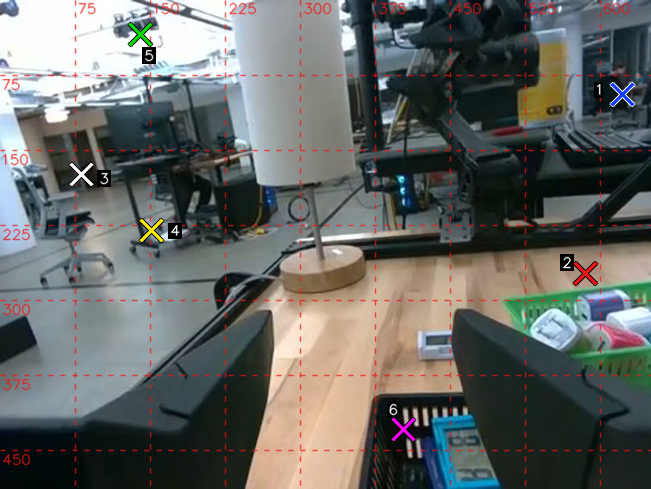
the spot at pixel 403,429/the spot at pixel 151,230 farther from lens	The spot at pixel 151,230.
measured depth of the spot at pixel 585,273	1.9 feet.
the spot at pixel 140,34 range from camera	15.3 feet.
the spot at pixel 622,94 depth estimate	13.7 feet.
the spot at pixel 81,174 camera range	17.0 feet.
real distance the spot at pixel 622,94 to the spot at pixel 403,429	16.5 feet.
